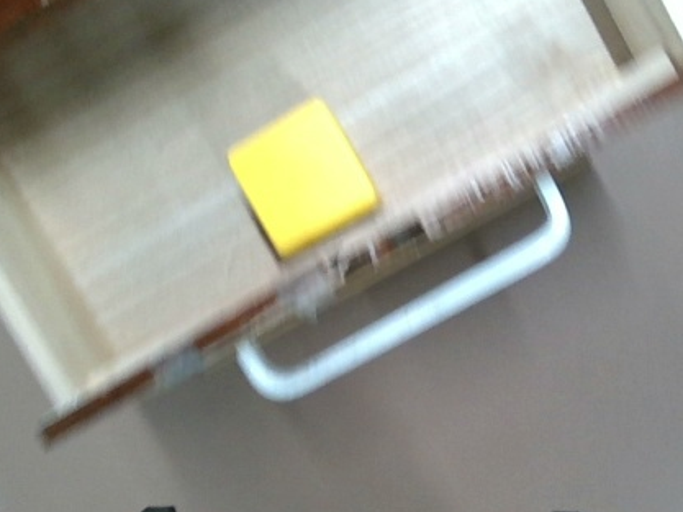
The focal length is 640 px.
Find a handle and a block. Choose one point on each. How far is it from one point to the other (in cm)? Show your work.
Handle: at (425, 319), depth ≈ 28.9 cm
Block: at (303, 174), depth ≈ 27.3 cm
Offset in the image plane ≈ 8.2 cm
Depth offset = 28.9 - 27.3 = 1.6 cm
Straight-line distance = √(offset in the image plane² + depth offset²) = √(8.2² + 1.6²) = 8.4 cm
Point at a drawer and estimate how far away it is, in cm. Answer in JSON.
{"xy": [128, 180], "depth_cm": 31.9}
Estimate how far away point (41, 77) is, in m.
0.316
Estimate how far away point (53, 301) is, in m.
0.311
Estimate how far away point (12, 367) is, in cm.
45.3
